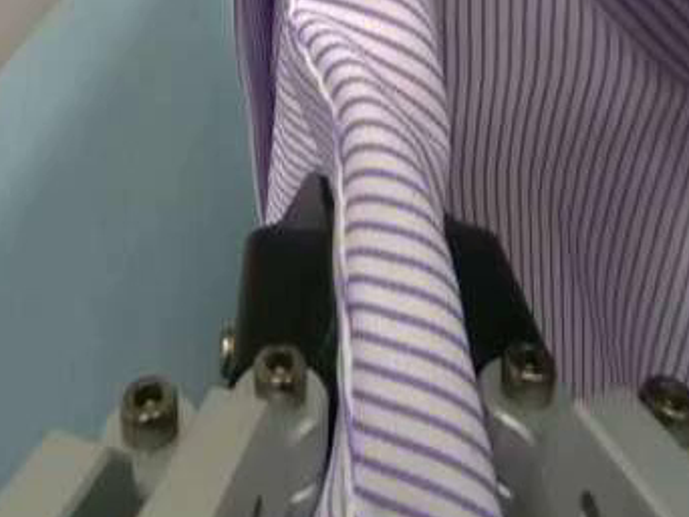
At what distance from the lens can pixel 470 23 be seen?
6.19 inches

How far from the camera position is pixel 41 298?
0.560 m

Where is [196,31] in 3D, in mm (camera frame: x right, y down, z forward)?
(-179, -205, 765)

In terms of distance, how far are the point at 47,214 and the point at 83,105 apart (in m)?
0.096

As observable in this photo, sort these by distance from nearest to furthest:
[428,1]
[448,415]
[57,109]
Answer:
[448,415], [428,1], [57,109]

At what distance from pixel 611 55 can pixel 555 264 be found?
41 mm

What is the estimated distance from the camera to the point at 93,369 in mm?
612

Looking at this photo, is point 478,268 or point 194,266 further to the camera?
point 194,266

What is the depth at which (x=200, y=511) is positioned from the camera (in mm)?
70

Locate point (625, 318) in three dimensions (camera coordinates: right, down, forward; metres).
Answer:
(0.070, 0.011, 0.171)

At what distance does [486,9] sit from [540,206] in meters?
0.041

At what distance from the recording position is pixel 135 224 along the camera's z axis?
2.191 feet

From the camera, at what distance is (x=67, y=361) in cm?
58.4

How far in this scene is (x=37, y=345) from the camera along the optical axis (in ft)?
1.822

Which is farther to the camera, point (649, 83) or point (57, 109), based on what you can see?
point (57, 109)

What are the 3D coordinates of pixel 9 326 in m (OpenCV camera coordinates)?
(-0.285, 0.044, 0.533)

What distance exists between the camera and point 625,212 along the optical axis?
0.170 meters

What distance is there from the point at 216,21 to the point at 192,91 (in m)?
0.088

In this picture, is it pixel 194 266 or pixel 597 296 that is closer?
pixel 597 296

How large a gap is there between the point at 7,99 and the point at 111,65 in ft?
0.357

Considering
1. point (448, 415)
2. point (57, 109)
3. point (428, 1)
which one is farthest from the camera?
point (57, 109)

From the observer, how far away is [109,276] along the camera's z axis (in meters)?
0.634

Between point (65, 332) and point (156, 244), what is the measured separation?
0.139 m
